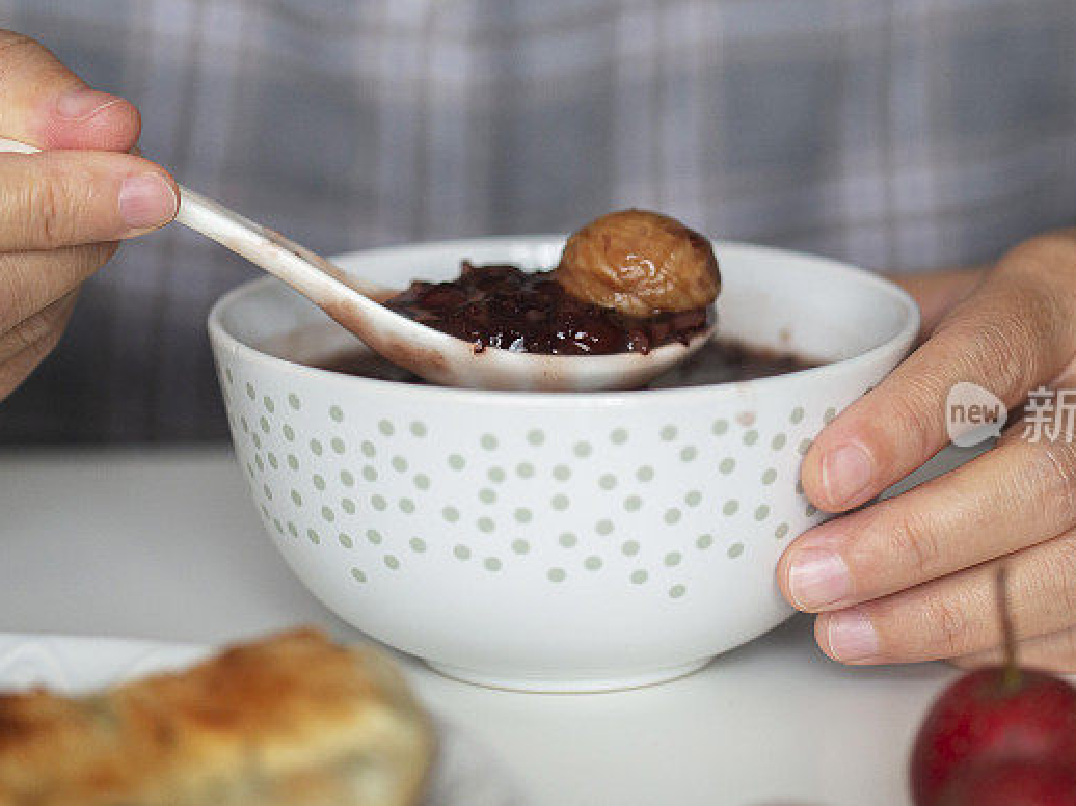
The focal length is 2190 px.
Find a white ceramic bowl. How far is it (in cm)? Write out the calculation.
Pixel: (551, 474)
Edge pixels: (252, 493), (906, 350)
Size in the image = sqrt((906 - 252)**2 + (493 - 350)**2) = 669 px
Actual size ~ 10.9 cm
Depth = focal length * actual size / size in the image = 2190 * 10.9 / 669 = 35.7 cm
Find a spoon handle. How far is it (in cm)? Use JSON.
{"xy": [212, 227], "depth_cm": 38.2}
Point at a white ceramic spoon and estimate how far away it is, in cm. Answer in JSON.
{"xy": [379, 318], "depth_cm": 38.7}
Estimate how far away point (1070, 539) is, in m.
0.388
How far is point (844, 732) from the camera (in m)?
0.366
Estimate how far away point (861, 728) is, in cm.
36.8
